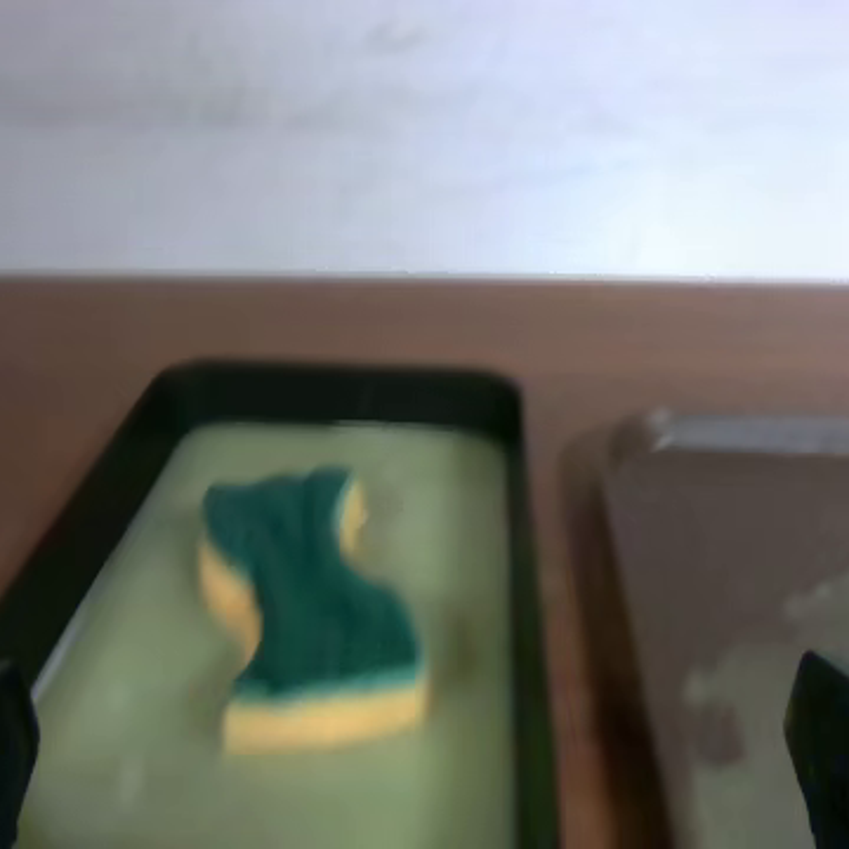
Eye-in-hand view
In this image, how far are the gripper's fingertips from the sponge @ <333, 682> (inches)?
Roughly 6 inches
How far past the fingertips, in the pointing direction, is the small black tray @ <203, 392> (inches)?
Roughly 12 inches
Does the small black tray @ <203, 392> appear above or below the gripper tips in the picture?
Above
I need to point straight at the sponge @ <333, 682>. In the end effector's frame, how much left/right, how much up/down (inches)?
Left 1 inch, down 4 inches
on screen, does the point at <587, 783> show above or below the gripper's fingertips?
Below
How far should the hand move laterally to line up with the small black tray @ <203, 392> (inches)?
Left 5 inches
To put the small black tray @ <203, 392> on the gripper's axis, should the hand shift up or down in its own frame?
Down
